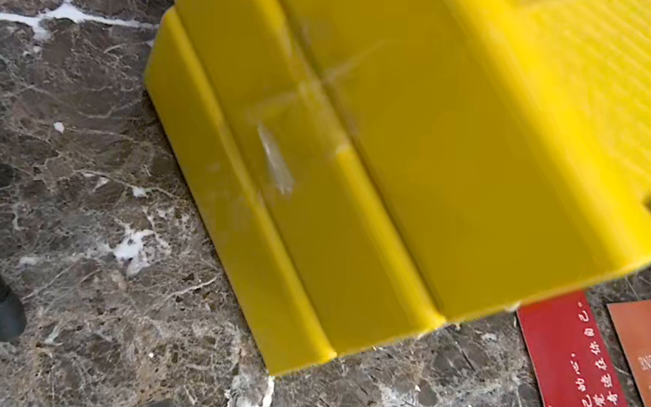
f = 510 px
<question>Okay, how far behind pixel (460,60) does pixel (410,273) sit? Say it as you would aloud.</question>
<answer>four centimetres</answer>
<question>Looking at this photo, is pixel (570,321) or pixel (628,87) farther from where the picture was taken?</question>
<answer>pixel (570,321)</answer>
<question>Depth to the cabinet @ (386,101), please. Say it as you would aloud.</question>
<answer>eighteen centimetres</answer>
<question>How far into the scene is pixel (96,237), counting from the camera? Say it as you would aloud.</question>
<answer>twenty-eight centimetres</answer>
<question>Of the two, pixel (119,319) and pixel (520,114), which one is farther back?</question>
<answer>pixel (119,319)</answer>
<question>How far are pixel (119,319) and the cabinet @ (386,101) from each other? Say it as you would aloud.</question>
<answer>nineteen centimetres</answer>
